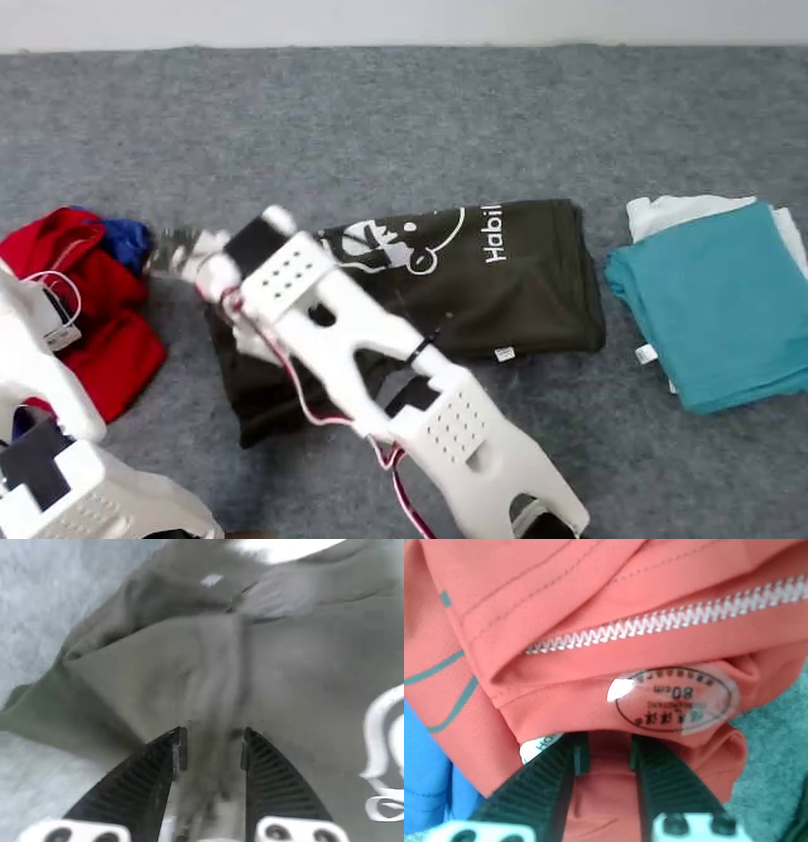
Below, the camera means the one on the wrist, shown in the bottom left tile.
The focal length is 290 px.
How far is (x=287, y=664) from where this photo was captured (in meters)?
0.13

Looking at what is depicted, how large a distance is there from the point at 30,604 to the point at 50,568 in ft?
0.07

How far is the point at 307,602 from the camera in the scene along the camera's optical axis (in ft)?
0.40

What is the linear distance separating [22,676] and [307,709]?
0.15 m

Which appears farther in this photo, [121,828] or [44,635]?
[44,635]

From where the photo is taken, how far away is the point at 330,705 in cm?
13.5

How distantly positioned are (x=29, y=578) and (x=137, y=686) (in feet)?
0.22

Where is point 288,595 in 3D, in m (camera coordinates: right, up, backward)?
(0.038, 0.039, -0.122)

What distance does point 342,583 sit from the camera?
120mm

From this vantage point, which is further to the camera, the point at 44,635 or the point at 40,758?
the point at 40,758

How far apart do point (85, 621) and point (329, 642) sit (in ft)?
0.36

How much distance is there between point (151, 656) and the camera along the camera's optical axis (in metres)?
0.13

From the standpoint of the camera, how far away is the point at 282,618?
0.13 meters

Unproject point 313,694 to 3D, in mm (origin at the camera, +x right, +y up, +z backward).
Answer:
(53, -3, -134)

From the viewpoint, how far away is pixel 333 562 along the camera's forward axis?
0.387 ft

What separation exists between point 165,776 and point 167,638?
60mm

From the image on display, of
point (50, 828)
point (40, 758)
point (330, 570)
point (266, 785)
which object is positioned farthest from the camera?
point (40, 758)

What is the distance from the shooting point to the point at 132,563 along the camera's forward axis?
127 mm

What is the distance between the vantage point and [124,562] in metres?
0.13

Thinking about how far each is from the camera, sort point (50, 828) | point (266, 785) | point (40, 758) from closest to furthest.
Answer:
point (50, 828), point (266, 785), point (40, 758)

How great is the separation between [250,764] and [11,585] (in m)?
0.13

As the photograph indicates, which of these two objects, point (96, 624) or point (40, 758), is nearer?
point (96, 624)

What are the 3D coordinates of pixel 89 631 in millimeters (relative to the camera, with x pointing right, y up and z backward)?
(-50, 25, -130)
